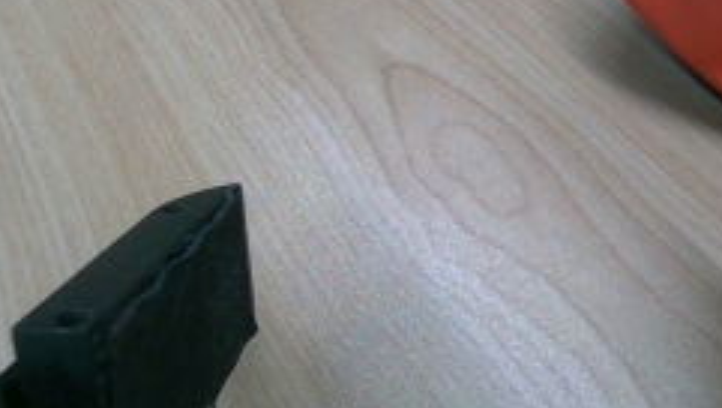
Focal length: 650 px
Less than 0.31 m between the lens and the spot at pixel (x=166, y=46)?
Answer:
yes
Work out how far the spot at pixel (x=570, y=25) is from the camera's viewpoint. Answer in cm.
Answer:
13.9 cm
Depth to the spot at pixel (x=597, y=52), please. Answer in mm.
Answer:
135 mm
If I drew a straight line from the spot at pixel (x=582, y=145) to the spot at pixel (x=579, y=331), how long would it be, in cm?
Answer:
3.8 cm
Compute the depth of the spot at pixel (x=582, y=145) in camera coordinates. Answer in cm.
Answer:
12.5 cm
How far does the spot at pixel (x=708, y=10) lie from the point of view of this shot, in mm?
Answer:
109 mm
